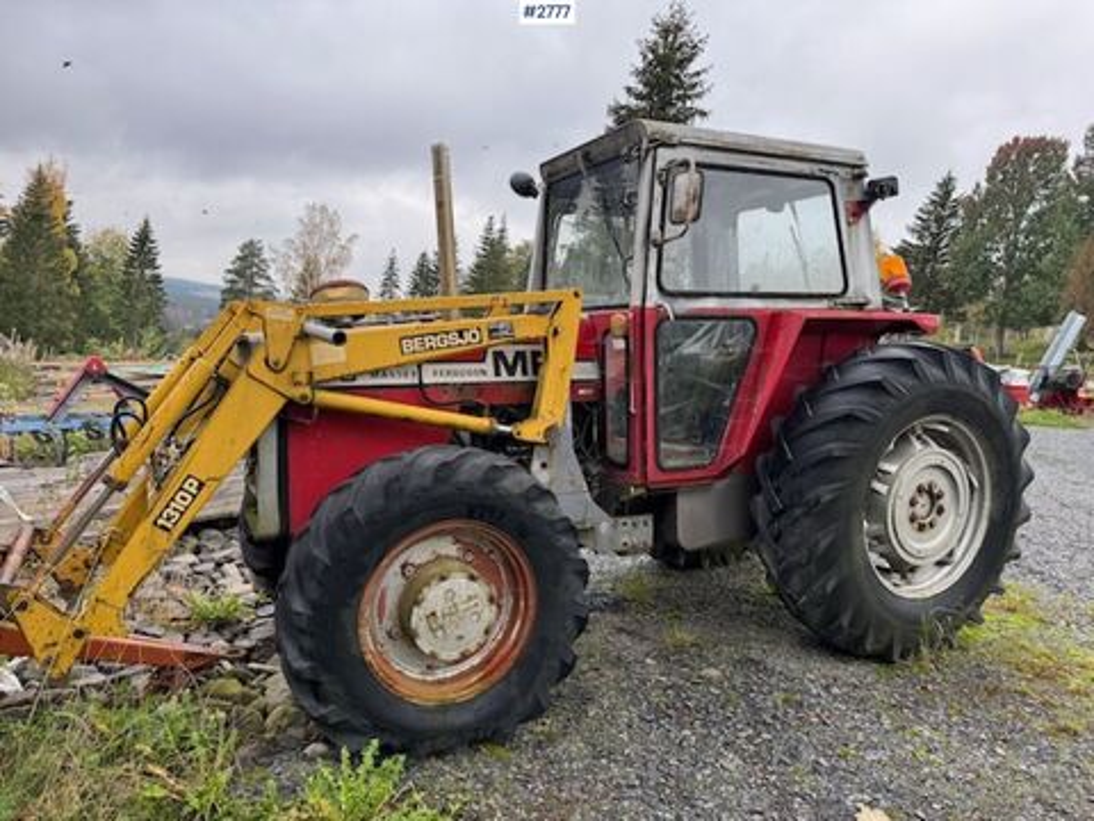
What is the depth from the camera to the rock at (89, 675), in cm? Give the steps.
Edge pixels: (70, 675), (105, 675)
True span parallel to the image plane ~ 13.2 cm
Apparent span = 105 - 70 = 35 px
Focal length ~ 850 px
Depth = focal length * true span / apparent span = 850 * 13.2 / 35 = 320.6 cm
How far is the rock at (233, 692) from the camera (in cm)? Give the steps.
Edge pixels: (204, 684), (256, 696)
True span parallel to the image plane ~ 19.4 cm
Apparent span = sqrt((256 - 204)**2 + (696 - 684)**2) = 53 px
Depth = focal length * true span / apparent span = 850 * 19.4 / 53 = 311.1 cm
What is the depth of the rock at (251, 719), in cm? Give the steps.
Edge pixels: (233, 721), (265, 721)
True span parallel to the image plane ~ 10.9 cm
Apparent span = 265 - 233 = 32 px
Depth = focal length * true span / apparent span = 850 * 10.9 / 32 = 289.5 cm
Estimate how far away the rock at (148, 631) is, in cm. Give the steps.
Edge pixels: (134, 628), (164, 634)
True span parallel to the image plane ~ 14.4 cm
Apparent span = sqrt((164 - 134)**2 + (634 - 628)**2) = 31 px
Depth = focal length * true span / apparent span = 850 * 14.4 / 31 = 394.8 cm
